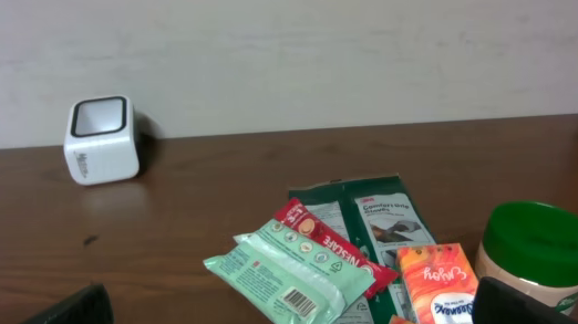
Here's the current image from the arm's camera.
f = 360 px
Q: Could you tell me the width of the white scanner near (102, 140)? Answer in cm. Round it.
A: 9 centimetres
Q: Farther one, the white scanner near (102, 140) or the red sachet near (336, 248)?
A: The white scanner
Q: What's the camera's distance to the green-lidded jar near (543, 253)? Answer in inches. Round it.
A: 9 inches
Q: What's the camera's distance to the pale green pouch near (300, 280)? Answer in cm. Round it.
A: 29 centimetres
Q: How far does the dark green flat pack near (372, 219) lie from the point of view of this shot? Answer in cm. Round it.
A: 37 centimetres
